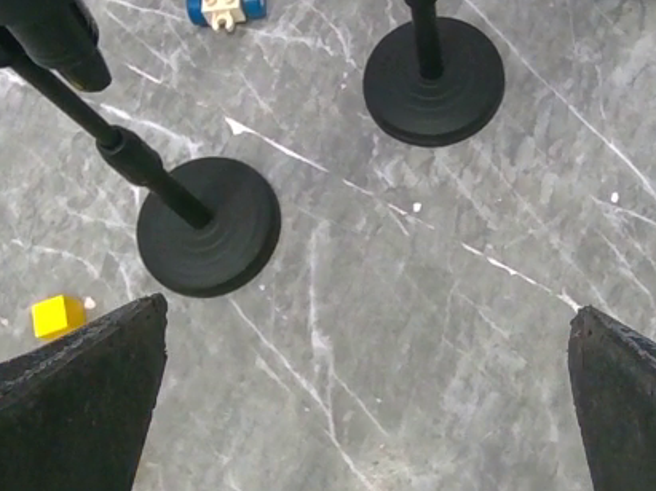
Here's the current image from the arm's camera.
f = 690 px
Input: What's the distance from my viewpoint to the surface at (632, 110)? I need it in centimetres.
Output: Its depth is about 49.5 cm.
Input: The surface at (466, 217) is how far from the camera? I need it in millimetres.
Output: 498 mm, roughly.
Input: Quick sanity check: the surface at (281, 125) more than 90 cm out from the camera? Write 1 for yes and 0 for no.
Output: 0
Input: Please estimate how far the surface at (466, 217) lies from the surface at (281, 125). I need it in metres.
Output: 0.167 m or so.
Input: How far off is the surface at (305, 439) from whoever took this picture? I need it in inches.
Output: About 18.7 in.
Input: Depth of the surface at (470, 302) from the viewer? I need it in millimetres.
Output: I'd say 478 mm.
